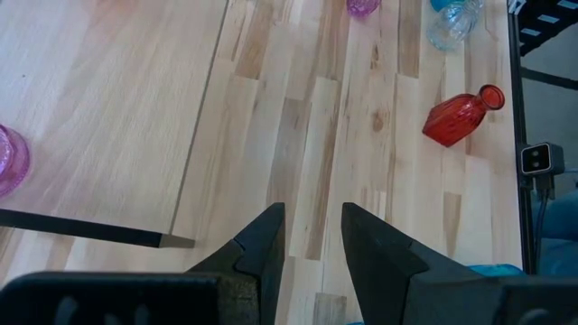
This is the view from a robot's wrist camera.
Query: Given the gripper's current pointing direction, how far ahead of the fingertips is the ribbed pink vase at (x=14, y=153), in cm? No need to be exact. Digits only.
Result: 12
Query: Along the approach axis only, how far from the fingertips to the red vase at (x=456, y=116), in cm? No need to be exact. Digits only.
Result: 33
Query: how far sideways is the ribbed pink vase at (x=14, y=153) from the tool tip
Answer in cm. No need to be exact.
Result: left by 22
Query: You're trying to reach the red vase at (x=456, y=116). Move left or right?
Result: right
